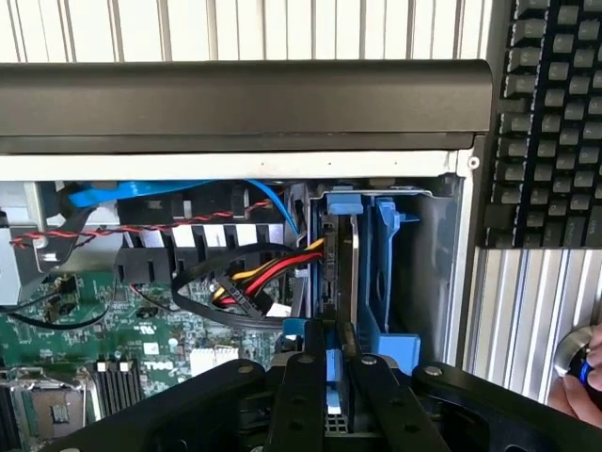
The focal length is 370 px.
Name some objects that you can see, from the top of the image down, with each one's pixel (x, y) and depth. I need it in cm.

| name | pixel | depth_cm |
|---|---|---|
| black keyboard | [545, 187] | 30.2 |
| black power cable | [32, 322] | 31.2 |
| green circuit board | [162, 343] | 34.6 |

